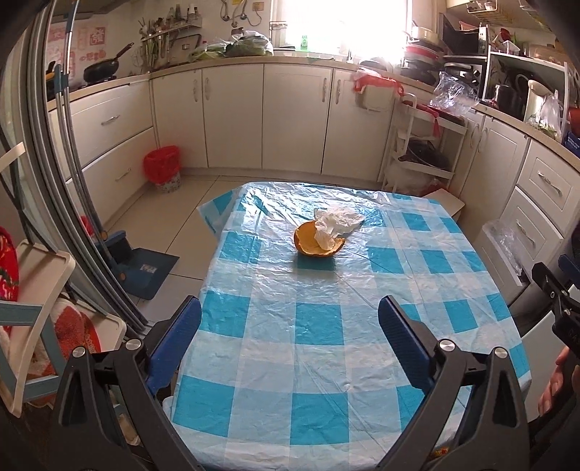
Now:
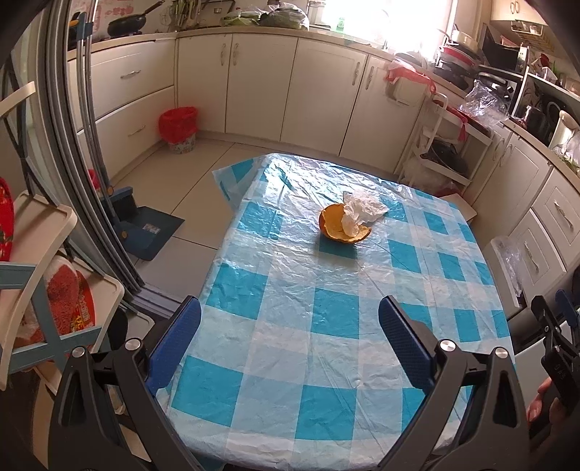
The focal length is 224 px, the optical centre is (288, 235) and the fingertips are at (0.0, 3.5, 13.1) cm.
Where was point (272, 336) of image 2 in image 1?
[258, 351]
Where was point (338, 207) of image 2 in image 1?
[310, 224]
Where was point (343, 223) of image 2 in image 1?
[317, 239]
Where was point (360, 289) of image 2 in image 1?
[341, 298]
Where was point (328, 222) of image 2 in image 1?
[303, 240]
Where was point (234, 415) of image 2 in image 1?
[230, 426]
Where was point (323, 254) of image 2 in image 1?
[301, 271]
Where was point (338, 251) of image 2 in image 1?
[316, 266]
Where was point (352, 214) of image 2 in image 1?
[324, 228]
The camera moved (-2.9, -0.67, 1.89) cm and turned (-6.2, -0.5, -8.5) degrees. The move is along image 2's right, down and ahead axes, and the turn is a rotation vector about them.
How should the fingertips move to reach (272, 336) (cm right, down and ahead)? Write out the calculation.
In image 1: (258, 351)
Lens distortion: too large to triangulate
Estimated depth ≈ 20.4 cm
Right of the camera ≈ -1.5 cm
Down from the camera ≈ 9.9 cm
From the fingertips = (right, down, depth) − fingertips = (-1.5, 9.9, 20.4) − (0.0, 3.5, 13.1) = (-1.5, 6.4, 7.3) cm
Would closing now pinch that exact spot? no
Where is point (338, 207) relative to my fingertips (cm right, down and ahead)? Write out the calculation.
In image 1: (310, 224)
Lens distortion: small
With the camera's turn undone = (310, 224) rotated by (6.2, 0.5, 8.5) degrees = (315, 203)
Disparity in x = 315 − 338 = -23 px
Pixels from centre = 315 − 288 = 27 px
Depth = (focal length × move right − pixels from centre × move ahead) / disparity = (224 × (-2.9) − 27 × 1.89) / (-23) = (-649.6 − 51.03) / (-23) = -700.63 / (-23) = 30.5 cm
Right of the camera ≈ 7.0 cm
Down from the camera ≈ -4.0 cm
From the fingertips = (right, down, depth) − fingertips = (7.0, -4.0, 30.5) − (0.0, 3.5, 13.1) = (7.0, -7.5, 17.4) cm
Would closing now pinch that exact spot? no
